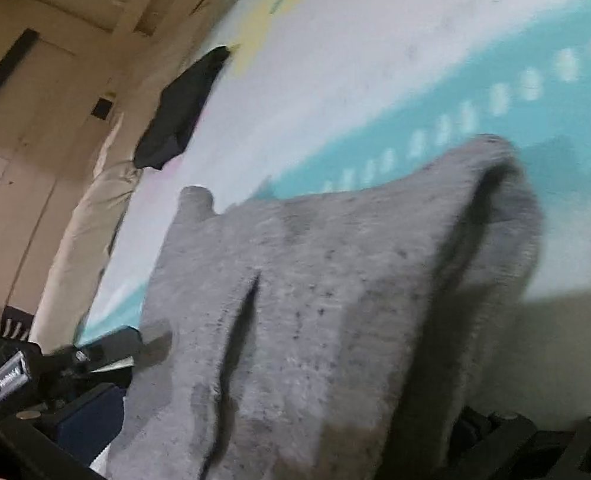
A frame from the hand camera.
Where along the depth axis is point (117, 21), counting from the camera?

137.3 centimeters

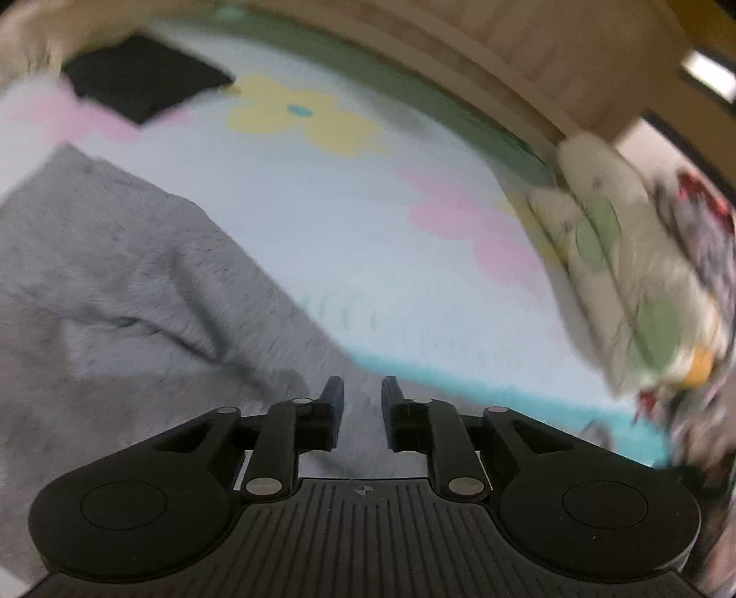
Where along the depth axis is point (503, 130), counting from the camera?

104.6 centimeters

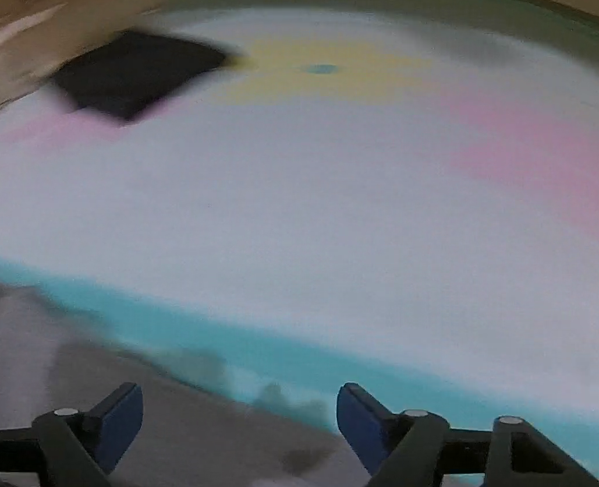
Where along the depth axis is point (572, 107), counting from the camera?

56.4 centimeters

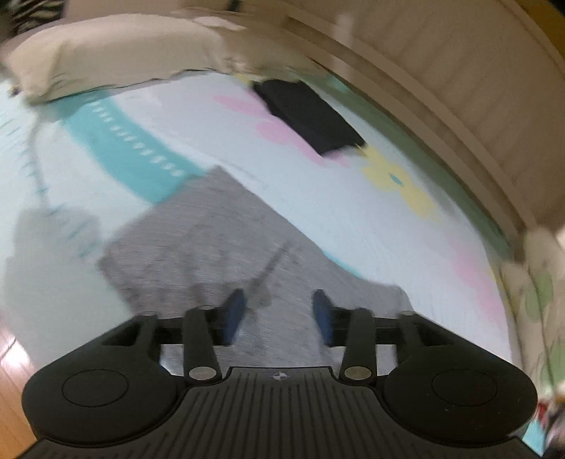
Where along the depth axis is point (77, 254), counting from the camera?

15.8 centimeters

